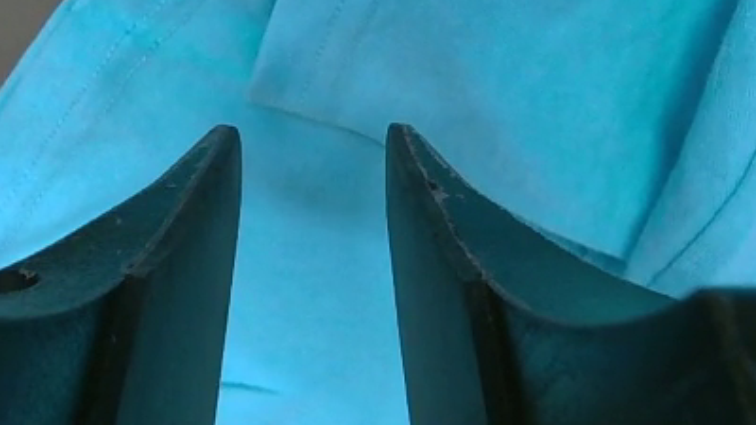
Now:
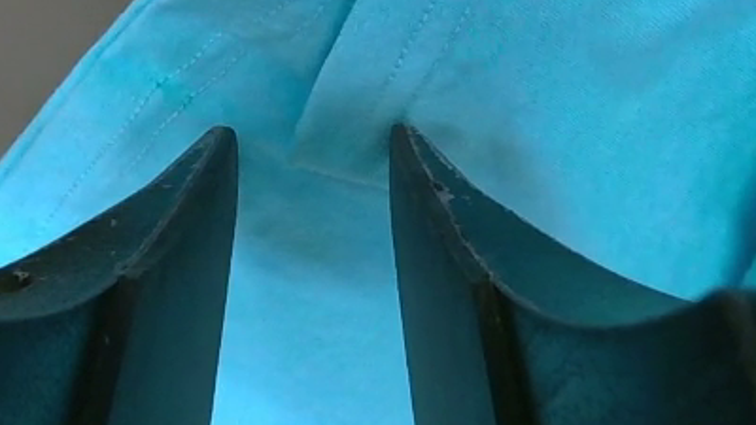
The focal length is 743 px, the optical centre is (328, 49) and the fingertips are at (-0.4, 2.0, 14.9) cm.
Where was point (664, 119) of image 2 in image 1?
[589, 40]
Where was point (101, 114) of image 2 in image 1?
[74, 61]
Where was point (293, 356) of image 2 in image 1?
[265, 288]
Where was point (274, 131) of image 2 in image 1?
[235, 70]
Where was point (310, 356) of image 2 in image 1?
[281, 287]
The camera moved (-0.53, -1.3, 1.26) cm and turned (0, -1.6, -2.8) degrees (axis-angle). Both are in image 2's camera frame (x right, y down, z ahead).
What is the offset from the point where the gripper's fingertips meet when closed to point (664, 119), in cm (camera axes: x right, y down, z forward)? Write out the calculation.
Match in image 1: (589, 40)
Lens distortion: small
With the camera's turn undone = (589, 40) rotated by (0, 1.6, 2.8) degrees = (613, 53)
Shift in y = 53 - 119 = -66 px
Pixels from centre = 53 - 49 = 4 px
Depth = (focal length × move down - pixels from centre × move ahead) / shift = (743 × (-1.3) - 4 × 1.26) / (-66) = (-965.9 - 5.04) / (-66) = -970.94 / (-66) = 14.7 cm
Right of the camera = (x - centre x) × depth / focal length = (664 - 328) × 14.7 / 743 = 6.6 cm
Down from the camera = (y - centre y) × depth / focal length = (119 - 49) × 14.7 / 743 = 1.4 cm
From the fingertips = (right, down, depth) - fingertips = (6.6, 1.4, 14.7) - (-0.4, 2.0, 14.9) = (7.0, -0.6, -0.2) cm
Between the fingers? no
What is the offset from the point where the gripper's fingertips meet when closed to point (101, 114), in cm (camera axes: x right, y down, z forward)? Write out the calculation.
Match in image 1: (74, 61)
Lens distortion: small
With the camera's turn undone = (74, 61) rotated by (0, 1.6, 2.8) degrees = (97, 49)
Shift in y = 49 - 114 = -65 px
Pixels from centre = 49 - 49 = 0 px
Depth = (focal length × move down - pixels from centre × move ahead) / shift = (743 × (-1.3) - 0 × 1.26) / (-65) = (-965.9 - 0) / (-65) = -965.9 / (-65) = 14.9 cm
Right of the camera = (x - centre x) × depth / focal length = (101 - 328) × 14.9 / 743 = -4.6 cm
Down from the camera = (y - centre y) × depth / focal length = (114 - 49) × 14.9 / 743 = 1.3 cm
From the fingertips = (right, down, depth) - fingertips = (-4.6, 1.3, 14.9) - (-0.4, 2.0, 14.9) = (-4.2, -0.7, 0.0) cm
Between the fingers? maybe
